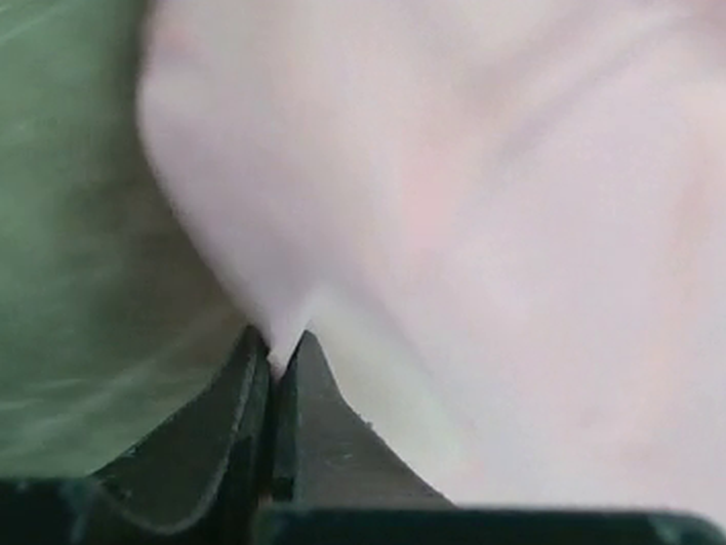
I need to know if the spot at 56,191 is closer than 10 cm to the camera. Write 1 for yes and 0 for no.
0
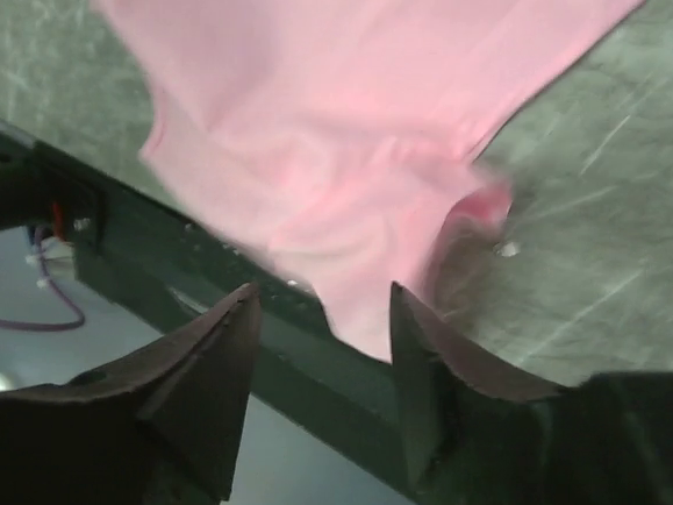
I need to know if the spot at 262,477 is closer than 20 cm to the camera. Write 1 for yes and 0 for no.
0
